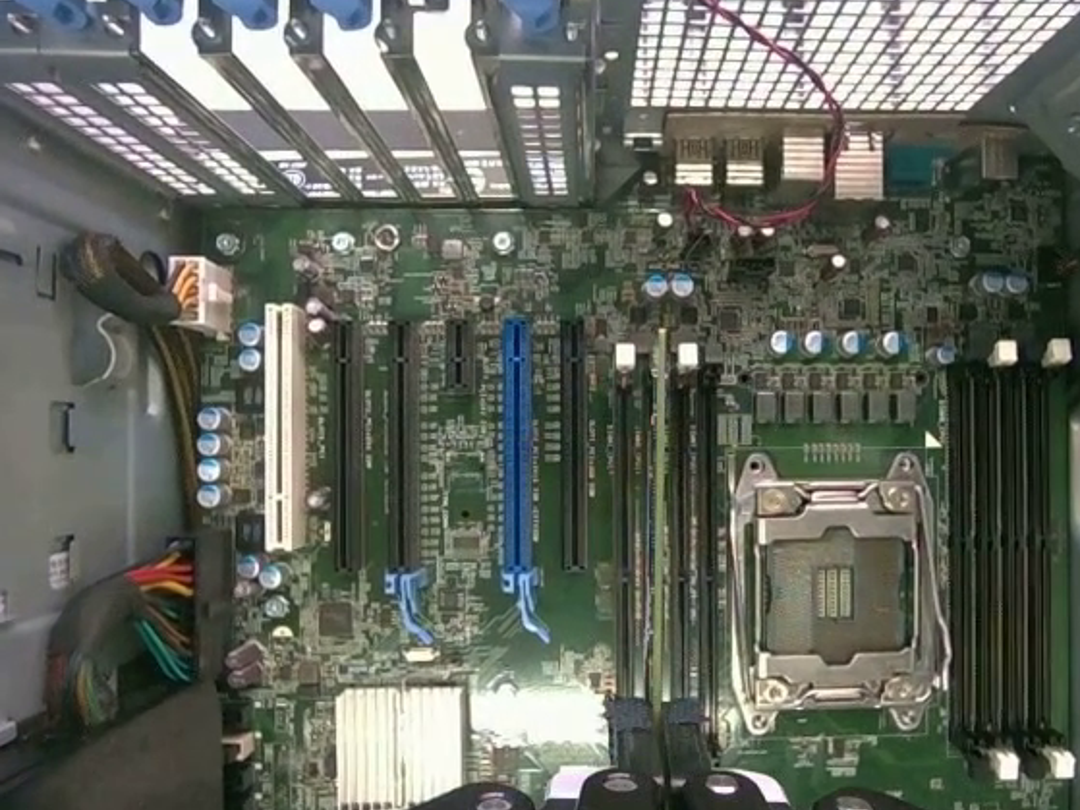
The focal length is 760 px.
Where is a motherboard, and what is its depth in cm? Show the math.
Location: (551, 464)
Edges: (209, 514), (1059, 510)
Span in the image = √((1059 − 209)² + (514 − 510)²) = 850 px
Actual span ≈ 31.6 cm
Depth = focal length × actual span ÷ span in the image = 760 × 31.6 ÷ 850 = 28.3 cm
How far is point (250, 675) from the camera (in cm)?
26.9
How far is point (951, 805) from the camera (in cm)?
28.4
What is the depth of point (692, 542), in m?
0.280
